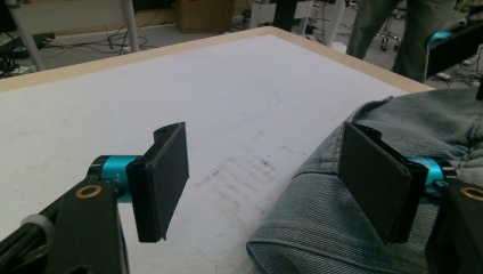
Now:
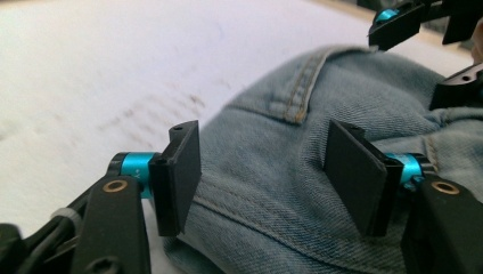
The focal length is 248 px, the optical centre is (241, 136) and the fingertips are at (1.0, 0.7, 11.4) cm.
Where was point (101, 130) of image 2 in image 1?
[197, 187]
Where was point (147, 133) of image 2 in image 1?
[233, 192]
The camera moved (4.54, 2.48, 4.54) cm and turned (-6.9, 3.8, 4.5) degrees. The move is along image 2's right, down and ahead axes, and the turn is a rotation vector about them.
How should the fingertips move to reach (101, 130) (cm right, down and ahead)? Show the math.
Same point in image 1: (197, 187)
Lens distortion: small
Corrected for the turn = (197, 187) rotated by (6.9, -3.8, -4.5) degrees = (184, 161)
Disparity in x = 184 - 101 = 83 px
Pixels from centre = 184 - 241 = -57 px
Depth = (focal length × move right - pixels from centre × move ahead) / disparity = (248 × 4.54 - (-57) × 4.54) / 83 = (1125.92 - (-258.78)) / 83 = 1384.7 / 83 = 16.7 cm
Right of the camera = (x - centre x) × depth / focal length = (101 - 241) × 16.7 / 248 = -9.4 cm
Down from the camera = (y - centre y) × depth / focal length = (130 - 136) × 16.7 / 248 = -0.4 cm
From the fingertips = (right, down, depth) - fingertips = (-9.4, -0.4, 16.7) - (1.0, 0.7, 11.4) = (-10.4, -1.1, 5.3) cm
Between the fingers? no
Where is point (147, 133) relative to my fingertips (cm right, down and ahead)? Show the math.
Same point in image 1: (233, 192)
Lens distortion: small
Corrected for the turn = (233, 192) rotated by (6.9, -3.8, -4.5) degrees = (220, 163)
Disparity in x = 220 - 147 = 73 px
Pixels from centre = 220 - 241 = -21 px
Depth = (focal length × move right - pixels from centre × move ahead) / disparity = (248 × 4.54 - (-21) × 4.54) / 73 = (1125.92 - (-95.34)) / 73 = 1221.26 / 73 = 16.7 cm
Right of the camera = (x - centre x) × depth / focal length = (147 - 241) × 16.7 / 248 = -6.3 cm
Down from the camera = (y - centre y) × depth / focal length = (133 - 136) × 16.7 / 248 = -0.2 cm
From the fingertips = (right, down, depth) - fingertips = (-6.3, -0.2, 16.7) - (1.0, 0.7, 11.4) = (-7.3, -0.9, 5.3) cm
Between the fingers? no
